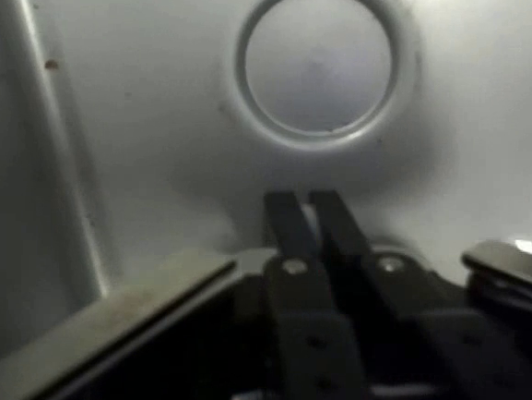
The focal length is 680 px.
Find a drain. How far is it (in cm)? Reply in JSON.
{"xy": [319, 55], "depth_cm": 17.4}
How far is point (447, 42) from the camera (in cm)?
17.0
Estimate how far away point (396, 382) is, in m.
0.108
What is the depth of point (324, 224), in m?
0.152
